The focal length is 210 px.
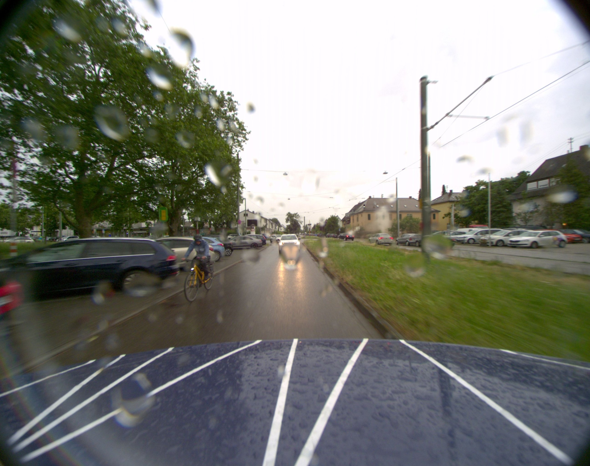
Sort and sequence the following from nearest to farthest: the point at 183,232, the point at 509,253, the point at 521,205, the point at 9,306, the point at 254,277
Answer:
the point at 9,306 < the point at 254,277 < the point at 509,253 < the point at 521,205 < the point at 183,232

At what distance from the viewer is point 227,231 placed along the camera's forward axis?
60.3 metres

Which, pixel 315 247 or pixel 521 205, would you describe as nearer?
pixel 315 247

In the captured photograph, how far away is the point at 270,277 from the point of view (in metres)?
8.18

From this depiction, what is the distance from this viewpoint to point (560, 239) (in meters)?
17.5

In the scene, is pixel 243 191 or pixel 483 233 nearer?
pixel 483 233

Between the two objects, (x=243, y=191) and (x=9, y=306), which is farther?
(x=243, y=191)

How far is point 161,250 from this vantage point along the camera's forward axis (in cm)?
621

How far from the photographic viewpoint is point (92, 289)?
509cm

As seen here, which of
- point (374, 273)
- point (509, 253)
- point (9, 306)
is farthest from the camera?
point (509, 253)

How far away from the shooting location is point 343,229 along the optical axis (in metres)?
73.2

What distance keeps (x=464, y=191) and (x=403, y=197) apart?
16.3 m

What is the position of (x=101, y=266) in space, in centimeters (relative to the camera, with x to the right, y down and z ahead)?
(-488, 77, 520)

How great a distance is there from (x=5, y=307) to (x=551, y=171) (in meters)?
56.0

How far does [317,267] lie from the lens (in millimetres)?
9839

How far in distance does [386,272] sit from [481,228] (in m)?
31.4

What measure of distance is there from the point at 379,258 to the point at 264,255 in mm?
9298

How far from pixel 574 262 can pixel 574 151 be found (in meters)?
39.0

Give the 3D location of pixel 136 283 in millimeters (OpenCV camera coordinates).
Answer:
(-4335, 1309, 5635)

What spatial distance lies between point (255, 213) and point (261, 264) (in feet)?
196

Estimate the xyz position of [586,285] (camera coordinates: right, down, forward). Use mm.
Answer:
(7999, 1384, 5719)

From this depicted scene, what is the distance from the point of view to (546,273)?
716cm

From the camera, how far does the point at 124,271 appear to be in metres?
5.41
